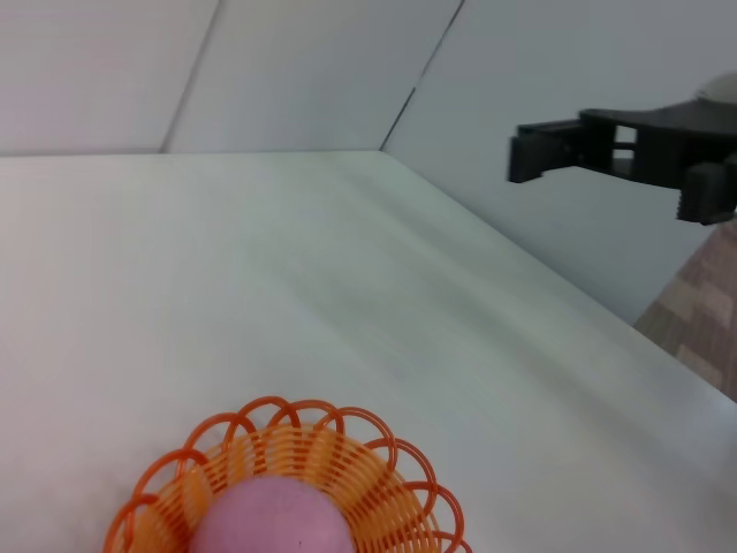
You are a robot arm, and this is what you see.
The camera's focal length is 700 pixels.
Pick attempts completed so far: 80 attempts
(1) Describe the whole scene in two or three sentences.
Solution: An orange woven basket with a looped rim sits on a plain white surface, holding a rounded pink object. A black gripper part reaches in from the upper right. Pale panels stand behind and beside the surface, with a patch of brownish patterned floor at the right edge.
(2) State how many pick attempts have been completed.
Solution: 80 attempts
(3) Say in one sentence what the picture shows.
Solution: The picture shows a pink rounded object in an orange basket on a white table, with a dark gripper part at the upper right.
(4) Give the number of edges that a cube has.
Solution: 12 edges
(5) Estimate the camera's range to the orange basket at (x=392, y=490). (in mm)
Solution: about 323 millimetres
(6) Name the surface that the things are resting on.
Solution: A white tabletop
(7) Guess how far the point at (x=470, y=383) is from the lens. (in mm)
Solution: about 506 millimetres
